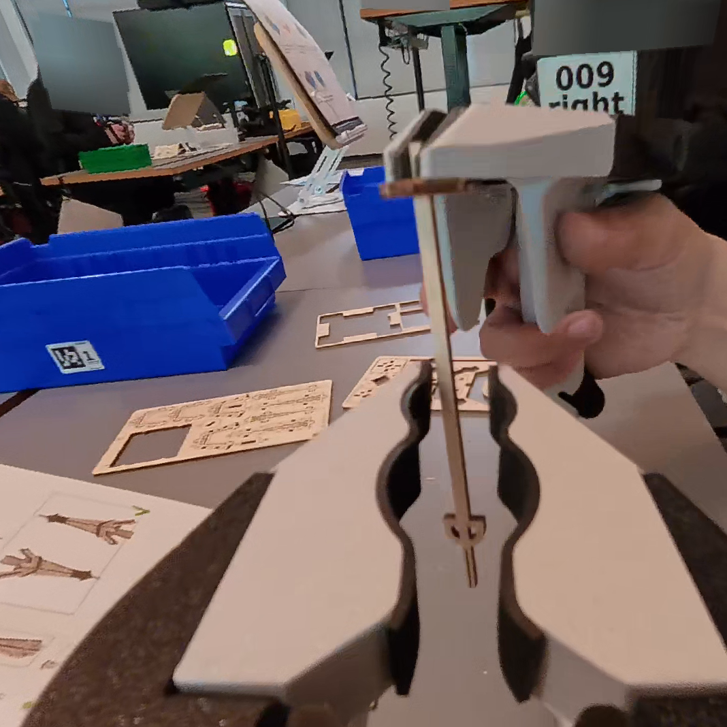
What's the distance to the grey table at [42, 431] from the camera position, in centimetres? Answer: approximately 50.4 cm
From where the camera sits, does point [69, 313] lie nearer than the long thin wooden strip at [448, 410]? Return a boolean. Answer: false
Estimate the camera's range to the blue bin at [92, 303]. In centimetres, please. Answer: approximately 52.6 cm
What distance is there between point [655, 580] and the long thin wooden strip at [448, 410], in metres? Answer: approximately 0.072 m
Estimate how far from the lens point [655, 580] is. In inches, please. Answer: approximately 2.6 in
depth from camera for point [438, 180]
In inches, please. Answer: approximately 4.6 in
